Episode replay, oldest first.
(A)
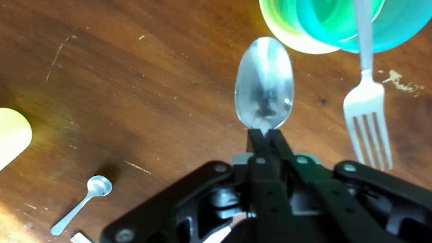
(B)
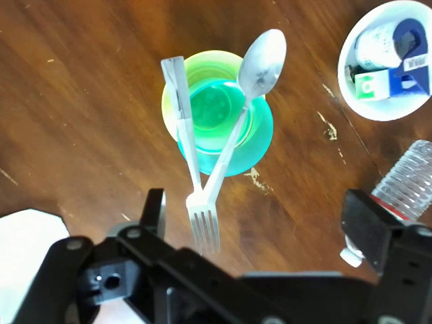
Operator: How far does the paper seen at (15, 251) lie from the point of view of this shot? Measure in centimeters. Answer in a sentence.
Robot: The paper seen at (15, 251) lies at roughly 44.6 cm from the camera.
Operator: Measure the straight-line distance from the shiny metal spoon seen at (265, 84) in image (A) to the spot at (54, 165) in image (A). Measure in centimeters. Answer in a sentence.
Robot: Going straight from the shiny metal spoon seen at (265, 84) in image (A) to the spot at (54, 165) in image (A) covers 32.4 cm.
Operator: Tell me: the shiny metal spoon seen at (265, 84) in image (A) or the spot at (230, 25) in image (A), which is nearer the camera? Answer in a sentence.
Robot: From the camera's viewpoint, the closer of the shiny metal spoon seen at (265, 84) in image (A) and the spot at (230, 25) in image (A) is the shiny metal spoon seen at (265, 84) in image (A).
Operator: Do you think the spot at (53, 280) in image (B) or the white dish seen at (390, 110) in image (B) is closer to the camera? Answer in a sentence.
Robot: Comparing the spot at (53, 280) in image (B) and the white dish seen at (390, 110) in image (B), the smaller distance from the camera belongs to the spot at (53, 280) in image (B).
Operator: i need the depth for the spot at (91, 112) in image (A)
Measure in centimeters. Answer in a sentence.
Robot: The camera is separated from the spot at (91, 112) in image (A) by 34.9 cm.
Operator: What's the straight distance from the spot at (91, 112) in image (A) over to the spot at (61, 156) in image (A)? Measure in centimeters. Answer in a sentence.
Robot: Measured point to point, the spot at (91, 112) in image (A) and the spot at (61, 156) in image (A) are 7.4 cm apart.
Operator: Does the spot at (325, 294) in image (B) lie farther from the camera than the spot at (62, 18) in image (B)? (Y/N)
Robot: N
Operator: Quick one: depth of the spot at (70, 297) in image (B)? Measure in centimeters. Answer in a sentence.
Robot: The camera depth at the spot at (70, 297) in image (B) is 8.3 cm.
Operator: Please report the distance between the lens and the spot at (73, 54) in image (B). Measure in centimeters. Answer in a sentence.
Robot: From where the picture was taken, the spot at (73, 54) in image (B) is about 38.4 cm away.
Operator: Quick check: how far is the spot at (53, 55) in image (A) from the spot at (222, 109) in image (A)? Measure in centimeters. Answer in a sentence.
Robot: The spot at (222, 109) in image (A) lies at a distance from the spot at (53, 55) in image (A) of about 20.6 cm.
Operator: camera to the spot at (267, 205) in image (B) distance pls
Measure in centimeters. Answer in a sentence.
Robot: From the lens, the spot at (267, 205) in image (B) is about 49.0 cm away.
